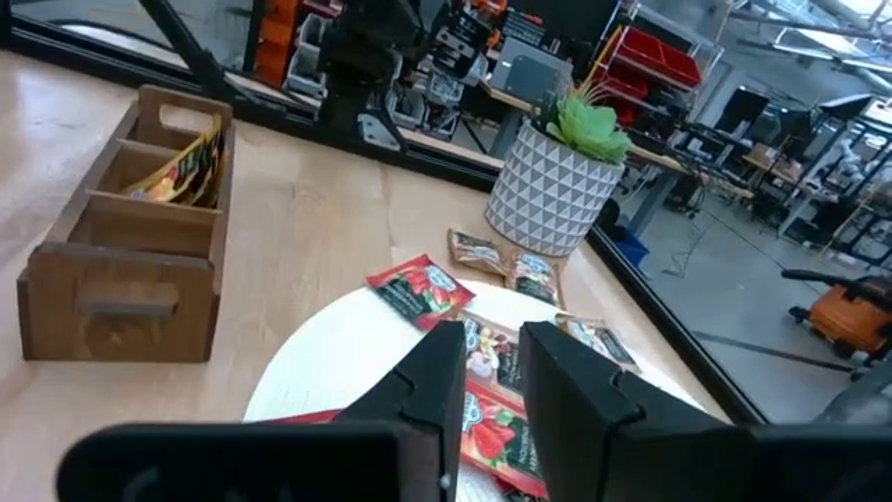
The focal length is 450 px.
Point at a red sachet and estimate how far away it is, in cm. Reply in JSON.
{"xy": [420, 290], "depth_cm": 36.7}
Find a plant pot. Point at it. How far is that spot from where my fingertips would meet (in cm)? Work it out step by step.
Where the fingertips would meet: pixel (490, 330), depth ~ 10.9 cm
Plant pot: pixel (552, 190), depth ~ 49.7 cm
Forward = object depth - fingertip depth = 49.7 - 10.9 = 38.8 cm
Right of the fingertips ~ 10.6 cm
Down from the fingertips ~ -8.8 cm
Distance = sqrt(forward**2 + right**2 + down**2) = sqrt(38.8**2 + 10.6**2 + (-8.8)**2) = 41.2 cm
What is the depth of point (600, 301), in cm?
49.2
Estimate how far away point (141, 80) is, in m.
0.50
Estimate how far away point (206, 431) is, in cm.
3.5
